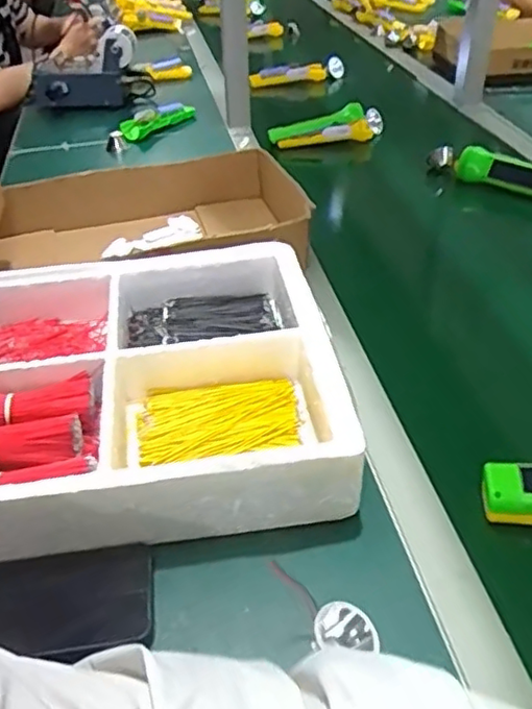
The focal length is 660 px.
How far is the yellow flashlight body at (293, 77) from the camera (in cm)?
143.7
